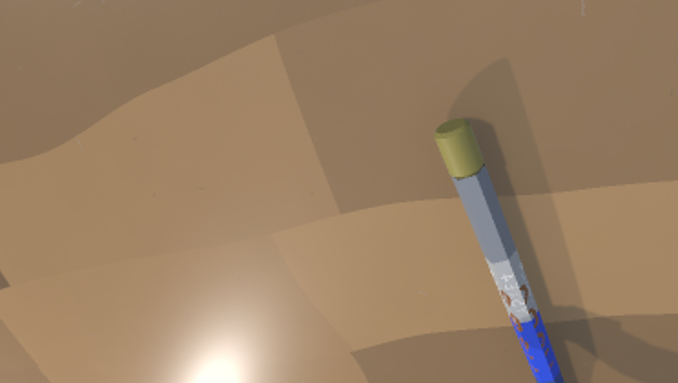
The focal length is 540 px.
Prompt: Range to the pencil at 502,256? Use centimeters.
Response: Relative to the camera, the pencil at 502,256 sits at a depth of 15 centimetres.

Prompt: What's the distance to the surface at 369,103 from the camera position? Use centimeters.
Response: The surface at 369,103 appears at a camera distance of 15 centimetres.

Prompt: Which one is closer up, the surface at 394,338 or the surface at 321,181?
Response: The surface at 394,338 and the surface at 321,181 differ in depth, and the closer of them is the surface at 321,181.

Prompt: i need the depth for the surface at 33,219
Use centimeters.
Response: In camera coordinates, the surface at 33,219 has a depth of 21 centimetres.

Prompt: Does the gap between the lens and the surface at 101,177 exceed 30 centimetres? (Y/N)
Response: N.

